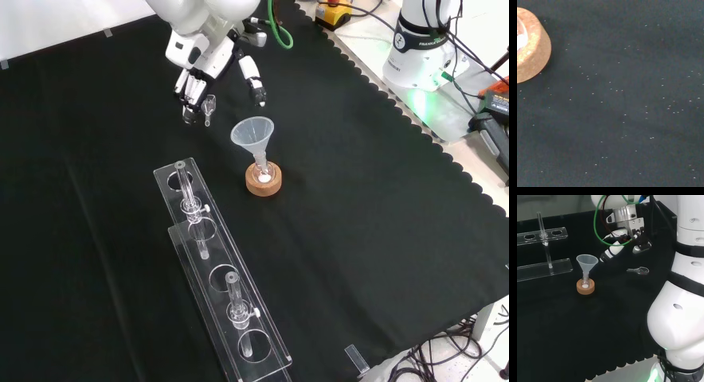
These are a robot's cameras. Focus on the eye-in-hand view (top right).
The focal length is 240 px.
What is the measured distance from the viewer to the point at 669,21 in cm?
25.9

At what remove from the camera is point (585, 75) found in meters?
0.247

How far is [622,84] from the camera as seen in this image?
0.238 metres

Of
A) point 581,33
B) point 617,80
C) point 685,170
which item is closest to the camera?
point 685,170

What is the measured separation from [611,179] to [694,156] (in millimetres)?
74

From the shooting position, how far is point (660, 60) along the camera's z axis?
243 mm

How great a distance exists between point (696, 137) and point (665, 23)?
12.5cm

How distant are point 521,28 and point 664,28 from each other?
0.484ft

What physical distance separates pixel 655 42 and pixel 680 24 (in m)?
0.034

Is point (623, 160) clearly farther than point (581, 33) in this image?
No

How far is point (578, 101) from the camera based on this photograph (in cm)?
23.7

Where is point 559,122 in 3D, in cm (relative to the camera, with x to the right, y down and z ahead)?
(-5.0, 2.8, 23.2)

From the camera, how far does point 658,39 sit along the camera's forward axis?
25.2cm

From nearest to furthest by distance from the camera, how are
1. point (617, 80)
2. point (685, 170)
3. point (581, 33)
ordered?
point (685, 170)
point (617, 80)
point (581, 33)

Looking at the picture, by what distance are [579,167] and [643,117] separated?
7.3 centimetres

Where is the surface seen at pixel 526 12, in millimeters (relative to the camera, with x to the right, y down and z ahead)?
(-87, -84, 250)

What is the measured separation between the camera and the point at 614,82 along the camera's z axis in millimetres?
240

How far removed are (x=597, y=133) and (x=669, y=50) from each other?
113 millimetres

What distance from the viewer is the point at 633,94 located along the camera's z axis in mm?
233

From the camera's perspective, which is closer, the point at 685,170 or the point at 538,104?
the point at 685,170

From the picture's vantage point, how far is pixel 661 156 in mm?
208

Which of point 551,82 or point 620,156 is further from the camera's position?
point 551,82

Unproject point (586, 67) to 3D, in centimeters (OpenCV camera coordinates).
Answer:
(-2.5, -2.7, 25.1)
